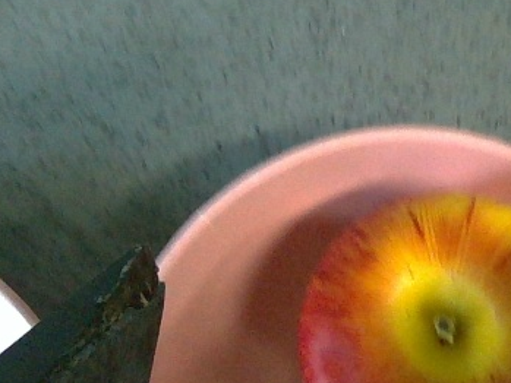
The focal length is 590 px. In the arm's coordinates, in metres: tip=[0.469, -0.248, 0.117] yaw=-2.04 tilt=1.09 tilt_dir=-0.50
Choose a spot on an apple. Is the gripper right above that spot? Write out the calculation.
Apple: at (456, 336)
Where the gripper would land: (373, 291)
Offset right in the picture ≈ 0.016 m
Offset up in the picture ≈ -0.009 m
Picture right, in the arm's axes = (cos(yaw), sin(yaw)) = (cos(-2.04), sin(-2.04)) = (-0.452, -0.892)
Picture up, in the arm's axes = (-sin(yaw), cos(yaw)) = (0.892, -0.452)
Move = offset right × picture right + offset up × picture up = 0.016 × (-0.452, -0.892) + (-0.009) × (0.892, -0.452) = (-0.015, -0.010) m
Target = tip + move = (0.469, -0.248) + (-0.015, -0.010) = (0.454, -0.258) m
Distance to move = √((-0.015)² + (-0.010)²) = 0.018 m
Lined up (within 0.02 m)? 0.018 < 0.02, so yes
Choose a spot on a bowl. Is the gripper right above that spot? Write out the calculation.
Bowl: at (237, 284)
Where the gripper would land: (373, 291)
Offset right in the picture ≈ -0.030 m
Offset up in the picture ≈ 0.008 m
Picture right, in the arm's axes = (cos(yaw), sin(yaw)) = (cos(-2.04), sin(-2.04)) = (-0.452, -0.892)
Picture up, in the arm's axes = (-sin(yaw), cos(yaw)) = (0.892, -0.452)
Move = offset right × picture right + offset up × picture up = -0.030 × (-0.452, -0.892) + 0.008 × (0.892, -0.452) = (0.021, 0.023) m
Target = tip + move = (0.469, -0.248) + (0.021, 0.023) = (0.490, -0.225) m
Distance to move = √(0.021² + 0.023²) = 0.031 m
Lined up (within 0.02 m)? 0.031 ≥ 0.02, so no
